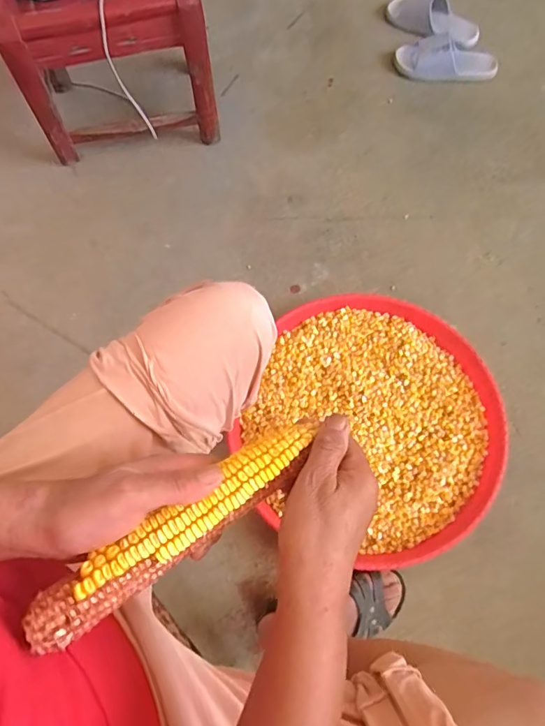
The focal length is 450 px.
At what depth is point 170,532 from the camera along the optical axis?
28.9 cm

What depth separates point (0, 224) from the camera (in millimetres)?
978

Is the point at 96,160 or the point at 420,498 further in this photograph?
the point at 96,160

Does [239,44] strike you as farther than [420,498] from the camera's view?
Yes

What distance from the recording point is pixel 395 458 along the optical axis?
0.779 meters

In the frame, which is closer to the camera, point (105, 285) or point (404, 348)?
point (404, 348)

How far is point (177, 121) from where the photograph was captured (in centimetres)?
103.3

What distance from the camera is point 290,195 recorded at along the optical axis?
1.026 metres

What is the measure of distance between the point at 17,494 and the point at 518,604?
0.760m

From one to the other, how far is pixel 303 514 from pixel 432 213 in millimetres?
896

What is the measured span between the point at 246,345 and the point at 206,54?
2.497 feet

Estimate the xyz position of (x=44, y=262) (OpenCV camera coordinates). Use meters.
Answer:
(-0.477, -0.211, 0.948)

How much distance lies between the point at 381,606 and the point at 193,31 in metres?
1.081

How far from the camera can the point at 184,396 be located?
1.384 ft

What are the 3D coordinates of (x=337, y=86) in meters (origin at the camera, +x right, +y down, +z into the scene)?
(0.166, -0.700, 1.149)

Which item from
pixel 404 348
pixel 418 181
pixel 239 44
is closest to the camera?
pixel 404 348

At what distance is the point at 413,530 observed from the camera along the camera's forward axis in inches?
28.94

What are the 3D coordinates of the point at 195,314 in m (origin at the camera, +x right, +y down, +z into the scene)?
(-0.073, -0.046, 0.431)

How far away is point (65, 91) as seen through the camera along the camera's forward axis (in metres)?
1.142

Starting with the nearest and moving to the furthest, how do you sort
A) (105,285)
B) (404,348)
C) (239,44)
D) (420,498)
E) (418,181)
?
(420,498) < (404,348) < (105,285) < (418,181) < (239,44)

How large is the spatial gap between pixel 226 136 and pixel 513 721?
3.744 feet

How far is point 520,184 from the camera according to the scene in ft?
3.338

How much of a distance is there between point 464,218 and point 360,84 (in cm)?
46.2
